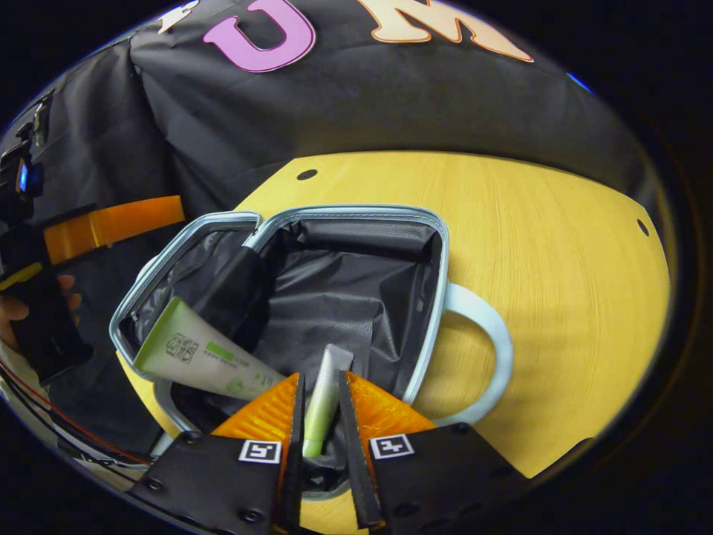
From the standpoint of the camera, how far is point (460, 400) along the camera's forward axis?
7.22 inches

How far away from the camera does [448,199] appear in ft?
1.216

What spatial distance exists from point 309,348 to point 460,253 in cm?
23.6

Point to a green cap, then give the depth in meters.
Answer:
(313,448), 0.138 meters

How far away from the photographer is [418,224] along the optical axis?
248 mm

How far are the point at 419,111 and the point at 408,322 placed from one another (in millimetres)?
500

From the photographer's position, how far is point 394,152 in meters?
0.522

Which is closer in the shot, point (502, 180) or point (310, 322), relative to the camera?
point (310, 322)

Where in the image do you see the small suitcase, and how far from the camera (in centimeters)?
(443,252), 20.6 centimeters

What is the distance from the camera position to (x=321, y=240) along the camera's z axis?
31.2 cm

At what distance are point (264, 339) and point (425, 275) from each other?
0.216 metres

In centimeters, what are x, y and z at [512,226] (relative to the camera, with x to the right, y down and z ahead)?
(24.2, -7.1, 30.1)

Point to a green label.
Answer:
[204,361]

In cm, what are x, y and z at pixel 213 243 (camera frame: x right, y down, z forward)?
(-24.2, -4.9, 35.0)

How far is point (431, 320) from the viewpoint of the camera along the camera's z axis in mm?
170

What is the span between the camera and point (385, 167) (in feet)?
1.599

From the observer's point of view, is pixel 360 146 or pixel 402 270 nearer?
pixel 402 270

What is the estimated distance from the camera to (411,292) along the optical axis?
0.269 metres

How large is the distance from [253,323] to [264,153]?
569mm

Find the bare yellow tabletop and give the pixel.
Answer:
(547, 245)

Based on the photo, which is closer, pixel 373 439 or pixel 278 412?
pixel 373 439
